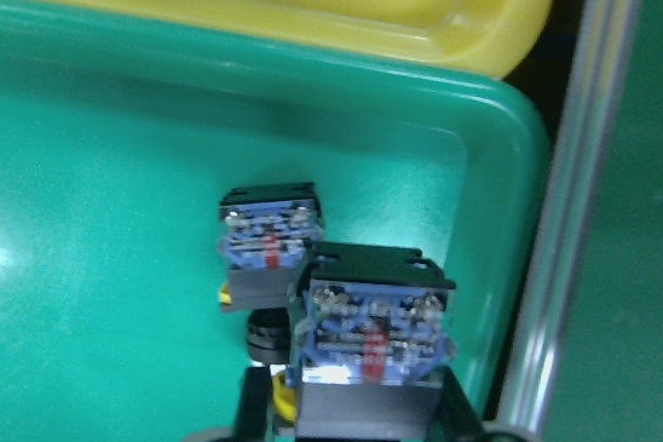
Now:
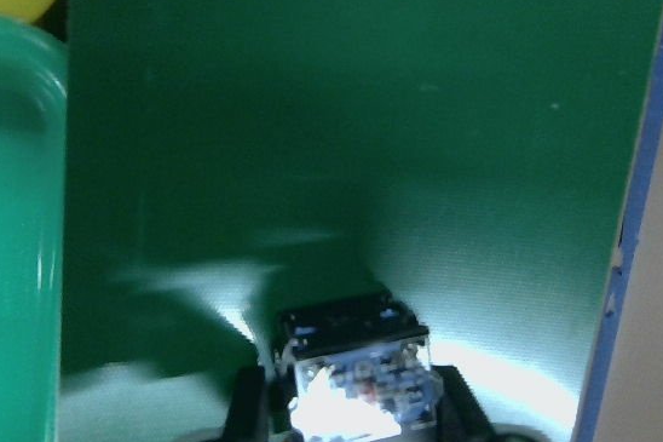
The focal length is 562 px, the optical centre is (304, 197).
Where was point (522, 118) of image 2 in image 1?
out of view
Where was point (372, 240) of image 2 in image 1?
out of view
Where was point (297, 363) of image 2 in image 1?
moved
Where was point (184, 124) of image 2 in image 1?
out of view
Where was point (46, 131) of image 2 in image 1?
[471, 166]
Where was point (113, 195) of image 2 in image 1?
[620, 238]
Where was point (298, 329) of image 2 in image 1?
moved
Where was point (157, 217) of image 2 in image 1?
[653, 259]
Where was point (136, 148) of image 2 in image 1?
[647, 199]
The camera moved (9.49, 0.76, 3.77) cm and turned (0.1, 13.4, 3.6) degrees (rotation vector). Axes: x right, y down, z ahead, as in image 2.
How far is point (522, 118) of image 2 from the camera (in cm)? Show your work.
In image 1: out of view, so can't triangulate
Depth by eye ≈ 14.9 cm
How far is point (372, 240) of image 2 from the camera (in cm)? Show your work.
In image 1: out of view, so can't triangulate
Depth by eye ≈ 14.8 cm
